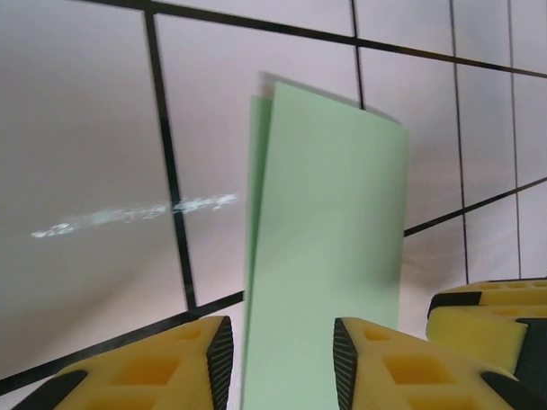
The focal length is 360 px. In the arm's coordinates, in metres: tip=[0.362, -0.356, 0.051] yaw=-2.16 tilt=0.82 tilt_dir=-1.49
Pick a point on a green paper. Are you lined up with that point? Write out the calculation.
Green paper: at (325, 244)
Where the gripper would land if lowered straight down: (209, 302)
Offset right in the picture ≈ 0.057 m
Offset up in the picture ≈ 0.018 m
Picture right, in the arm's axes = (cos(yaw), sin(yaw)) = (cos(-2.16), sin(-2.16)) = (-0.556, -0.831)
Picture up, in the arm's axes = (-sin(yaw), cos(yaw)) = (0.831, -0.556)
Move = offset right · picture right + offset up · picture up = 0.057 · (-0.556, -0.831) + 0.018 · (0.831, -0.556) = (-0.017, -0.057) m
Target = tip + move = (0.362, -0.356) + (-0.017, -0.057) = (0.345, -0.413) m
Length of the move = √((-0.017)² + (-0.057)²) = 0.059 m
Lined up (within 0.02 m)? 0.059 ≥ 0.02, so no
